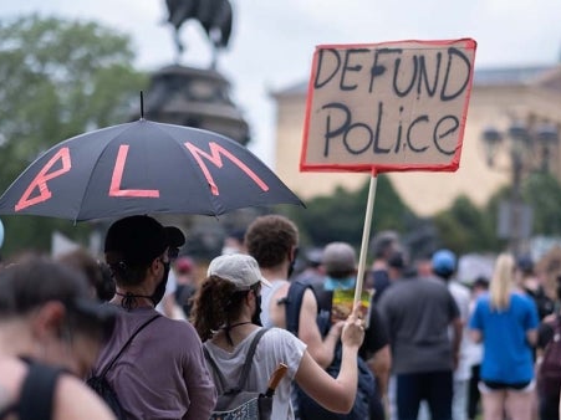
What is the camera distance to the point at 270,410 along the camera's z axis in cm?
463

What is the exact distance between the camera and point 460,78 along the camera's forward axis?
5.18 metres

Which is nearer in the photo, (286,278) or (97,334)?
(97,334)

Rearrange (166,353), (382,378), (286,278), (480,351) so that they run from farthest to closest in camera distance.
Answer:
(480,351) > (382,378) > (286,278) > (166,353)

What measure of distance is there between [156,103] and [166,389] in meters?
18.3

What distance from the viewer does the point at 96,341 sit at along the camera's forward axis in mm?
2761

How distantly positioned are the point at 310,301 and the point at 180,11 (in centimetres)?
1753

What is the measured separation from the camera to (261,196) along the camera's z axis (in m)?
4.87

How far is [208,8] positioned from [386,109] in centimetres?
1807

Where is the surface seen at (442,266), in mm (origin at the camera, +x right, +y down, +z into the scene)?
(1401, 490, 11367)

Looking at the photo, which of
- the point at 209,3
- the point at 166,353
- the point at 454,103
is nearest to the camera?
the point at 166,353

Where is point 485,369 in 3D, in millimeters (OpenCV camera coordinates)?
(1617, 1260, 10330)

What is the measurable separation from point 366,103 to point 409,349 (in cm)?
528

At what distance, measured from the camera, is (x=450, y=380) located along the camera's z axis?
1052 cm

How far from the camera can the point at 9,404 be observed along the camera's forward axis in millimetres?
2476

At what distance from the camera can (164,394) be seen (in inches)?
166

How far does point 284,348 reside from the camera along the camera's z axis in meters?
4.63

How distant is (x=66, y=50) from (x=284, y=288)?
47401mm

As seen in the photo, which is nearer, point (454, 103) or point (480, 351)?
point (454, 103)

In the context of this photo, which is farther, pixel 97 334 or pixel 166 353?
pixel 166 353

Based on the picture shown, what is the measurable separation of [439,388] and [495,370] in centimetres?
51

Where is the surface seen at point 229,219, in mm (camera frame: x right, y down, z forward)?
(-856, 157, 22107)

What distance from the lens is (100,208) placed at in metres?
4.57
